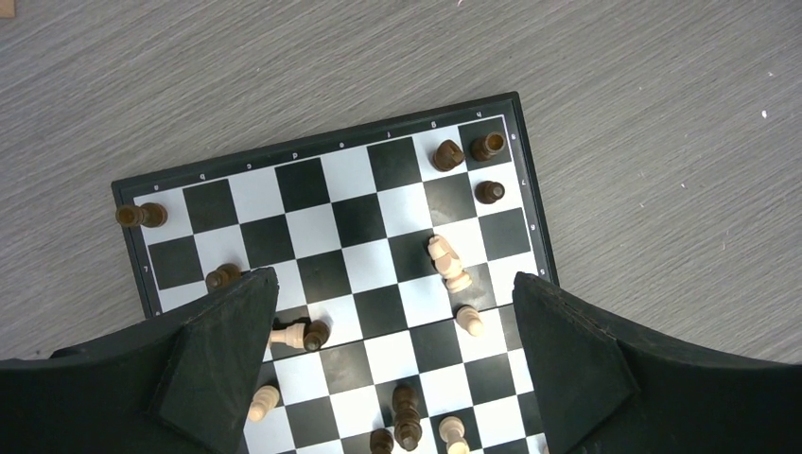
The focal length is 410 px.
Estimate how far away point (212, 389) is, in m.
0.099
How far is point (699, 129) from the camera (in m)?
0.300
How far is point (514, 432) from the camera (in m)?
0.286
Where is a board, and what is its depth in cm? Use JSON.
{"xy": [324, 207], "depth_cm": 27.6}
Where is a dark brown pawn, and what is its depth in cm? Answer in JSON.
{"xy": [148, 215], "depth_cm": 25.7}
